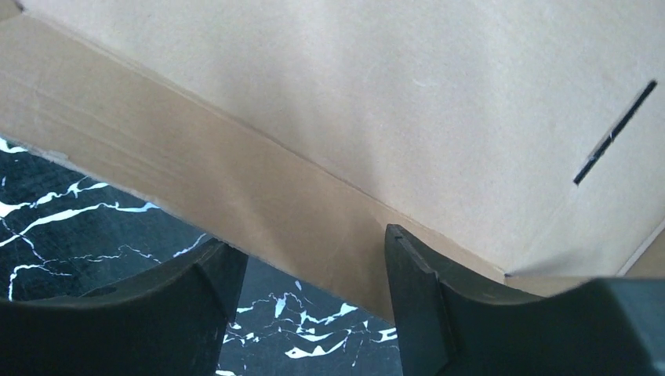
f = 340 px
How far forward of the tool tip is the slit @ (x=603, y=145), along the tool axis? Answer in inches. 2 in more.
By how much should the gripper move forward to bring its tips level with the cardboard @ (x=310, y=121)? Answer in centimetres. It's 4 cm.
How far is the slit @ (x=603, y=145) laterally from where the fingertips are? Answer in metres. That's 0.15 m right.
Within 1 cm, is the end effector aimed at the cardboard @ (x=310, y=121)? nope
